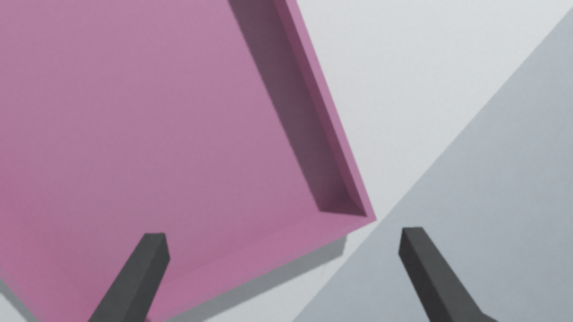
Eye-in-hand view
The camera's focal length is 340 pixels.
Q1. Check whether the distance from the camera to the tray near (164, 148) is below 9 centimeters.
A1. no

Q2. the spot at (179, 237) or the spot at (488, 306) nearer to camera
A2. spot at (179, 237)

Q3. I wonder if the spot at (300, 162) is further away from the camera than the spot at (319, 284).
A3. no

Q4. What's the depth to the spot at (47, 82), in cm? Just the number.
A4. 20.0

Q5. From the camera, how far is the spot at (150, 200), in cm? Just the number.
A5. 23.2

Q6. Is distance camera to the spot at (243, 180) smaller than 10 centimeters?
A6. no

